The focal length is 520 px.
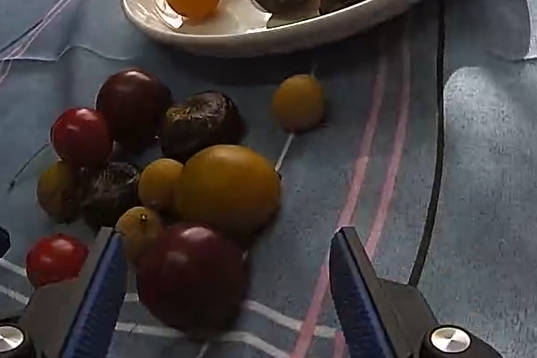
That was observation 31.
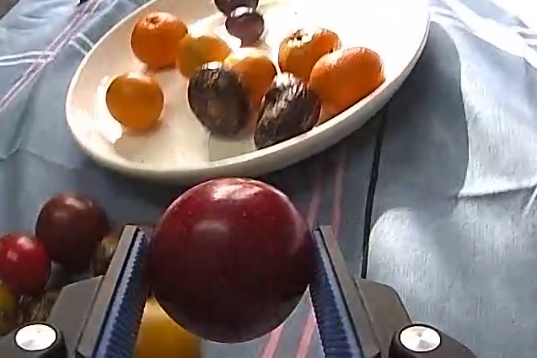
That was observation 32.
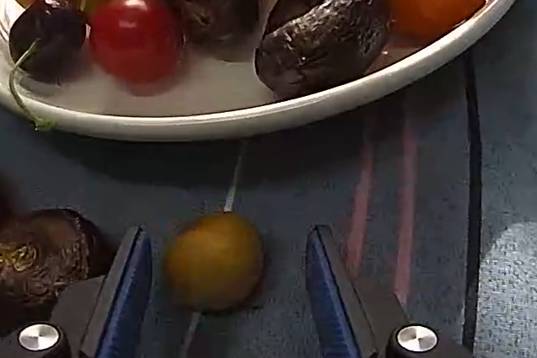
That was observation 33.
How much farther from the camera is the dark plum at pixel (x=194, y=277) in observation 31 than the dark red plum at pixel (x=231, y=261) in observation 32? 2.3 inches
